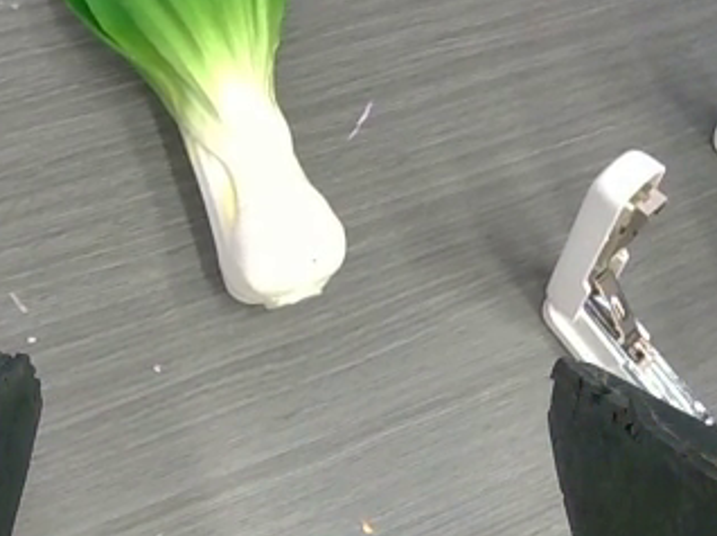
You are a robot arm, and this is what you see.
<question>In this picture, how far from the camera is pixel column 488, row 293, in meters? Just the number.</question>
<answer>0.441</answer>
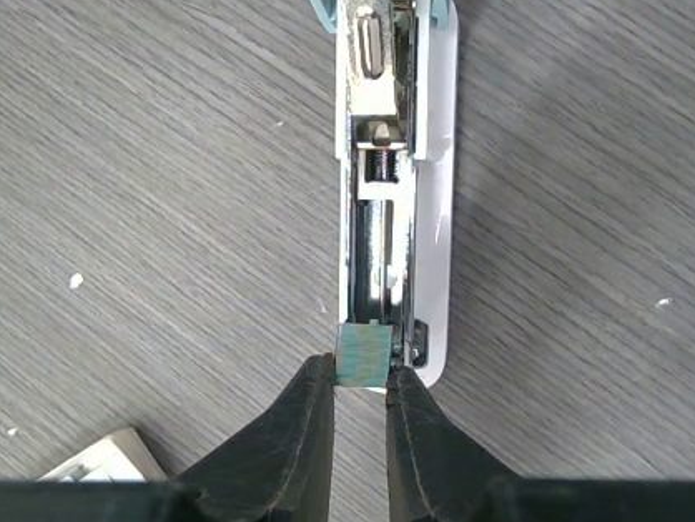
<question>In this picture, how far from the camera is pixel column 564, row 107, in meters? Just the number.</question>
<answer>0.164</answer>
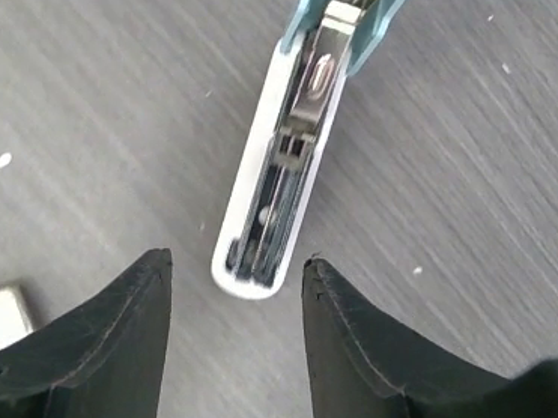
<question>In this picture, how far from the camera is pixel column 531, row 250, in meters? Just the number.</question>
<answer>0.256</answer>
